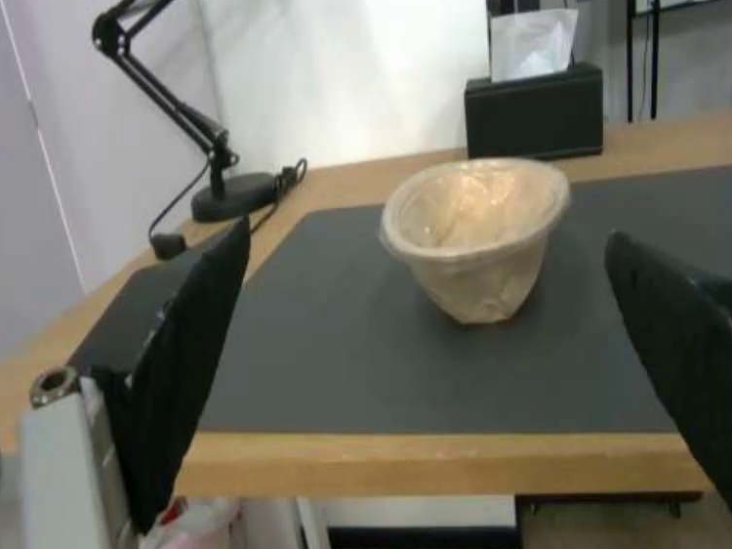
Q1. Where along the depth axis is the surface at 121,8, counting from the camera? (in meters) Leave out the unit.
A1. 0.740

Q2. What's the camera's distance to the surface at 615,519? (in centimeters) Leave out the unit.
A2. 117.8

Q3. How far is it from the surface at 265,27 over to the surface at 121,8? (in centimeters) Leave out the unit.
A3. 24.5

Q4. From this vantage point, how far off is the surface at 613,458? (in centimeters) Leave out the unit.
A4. 26.3

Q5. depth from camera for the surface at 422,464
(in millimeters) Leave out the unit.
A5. 292

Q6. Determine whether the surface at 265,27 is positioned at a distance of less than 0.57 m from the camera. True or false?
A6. false

